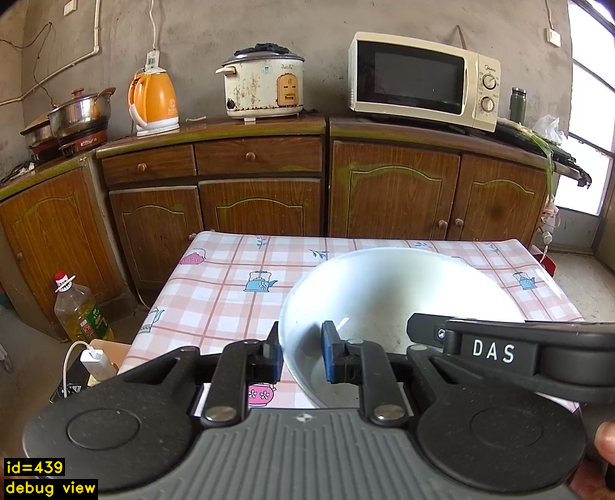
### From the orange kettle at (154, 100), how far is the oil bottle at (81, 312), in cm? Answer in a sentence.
The vector from the orange kettle at (154, 100) to the oil bottle at (81, 312) has a length of 73.6 cm.

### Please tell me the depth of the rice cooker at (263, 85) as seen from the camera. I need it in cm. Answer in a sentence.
As far as I can tell, the rice cooker at (263, 85) is 72.3 cm from the camera.

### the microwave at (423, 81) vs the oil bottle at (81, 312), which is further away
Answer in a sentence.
For the microwave at (423, 81) versus the oil bottle at (81, 312), the deeper object is the oil bottle.

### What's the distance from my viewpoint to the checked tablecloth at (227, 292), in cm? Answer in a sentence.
The checked tablecloth at (227, 292) is at a depth of 49.8 cm.

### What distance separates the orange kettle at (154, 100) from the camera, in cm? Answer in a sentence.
Looking through the camera, the orange kettle at (154, 100) is about 73.0 cm away.

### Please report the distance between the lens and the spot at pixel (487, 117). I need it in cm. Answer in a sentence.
From the lens, the spot at pixel (487, 117) is about 64.4 cm away.

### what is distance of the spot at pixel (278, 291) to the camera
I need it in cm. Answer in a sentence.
In camera coordinates, the spot at pixel (278, 291) has a depth of 50.4 cm.

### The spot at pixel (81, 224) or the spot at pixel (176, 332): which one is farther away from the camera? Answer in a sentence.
Between the spot at pixel (81, 224) and the spot at pixel (176, 332), the more distant from the lens is the spot at pixel (81, 224).

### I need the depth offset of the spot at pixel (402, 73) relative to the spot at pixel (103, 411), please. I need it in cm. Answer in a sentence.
Relative to the spot at pixel (103, 411), the spot at pixel (402, 73) is further back by 57.5 cm.

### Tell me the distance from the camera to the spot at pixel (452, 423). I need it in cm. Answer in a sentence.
The spot at pixel (452, 423) has a depth from the camera of 5.1 cm.

